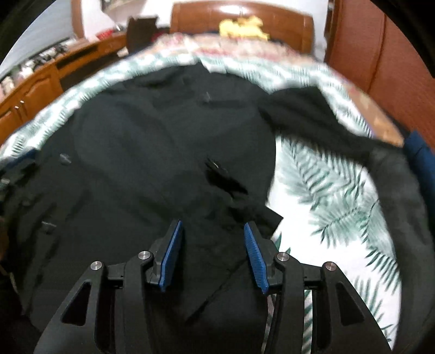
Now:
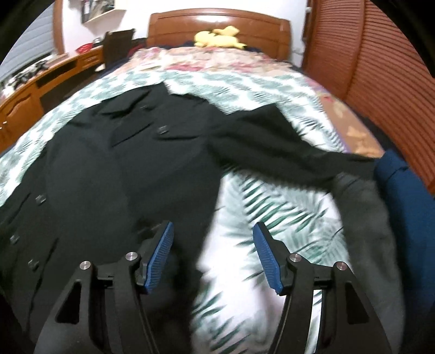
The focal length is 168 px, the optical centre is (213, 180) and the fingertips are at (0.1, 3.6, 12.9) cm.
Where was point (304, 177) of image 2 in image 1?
[344, 148]
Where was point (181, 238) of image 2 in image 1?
[250, 190]
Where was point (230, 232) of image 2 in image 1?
[291, 190]
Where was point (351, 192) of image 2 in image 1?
[386, 165]
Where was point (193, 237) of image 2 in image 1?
[260, 190]
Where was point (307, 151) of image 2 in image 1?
[344, 129]
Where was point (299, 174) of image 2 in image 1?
[339, 145]
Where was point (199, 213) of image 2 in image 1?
[262, 170]
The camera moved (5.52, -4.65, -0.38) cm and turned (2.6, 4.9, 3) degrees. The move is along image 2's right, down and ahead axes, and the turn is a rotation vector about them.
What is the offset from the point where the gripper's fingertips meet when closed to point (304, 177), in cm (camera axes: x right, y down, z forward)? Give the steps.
Match in image 1: (344, 148)
Lens distortion: too large to triangulate
Estimated depth ≈ 23.4 cm
Right of the camera ≈ 14.3 cm
Down from the camera ≈ -0.6 cm
From the fingertips = (right, down, depth) - fingertips = (14.3, -0.6, 23.4) - (0.1, 3.6, 12.9) = (14.2, -4.2, 10.5) cm
Would closing now pinch that exact spot? no
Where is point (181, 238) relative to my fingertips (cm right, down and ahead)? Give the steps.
Match in image 1: (250, 190)
Lens distortion: small
Corrected for the turn = (250, 190) rotated by (-2.6, -4.9, -3) degrees = (236, 196)
Disparity in x = 236 - 181 = 55 px
Pixels from centre = 236 - 213 = 23 px
Depth = (focal length × move right - pixels from centre × move ahead) / disparity = (168 × 5.52 - 23 × (-0.38)) / 55 = (927.36 - (-8.74)) / 55 = 936.1 / 55 = 17.0 cm
Right of the camera ≈ -3.4 cm
Down from the camera ≈ 6.2 cm
From the fingertips = (right, down, depth) - fingertips = (-3.4, 6.2, 17.0) - (0.1, 3.6, 12.9) = (-3.5, 2.6, 4.1) cm
Would closing now pinch that exact spot? no
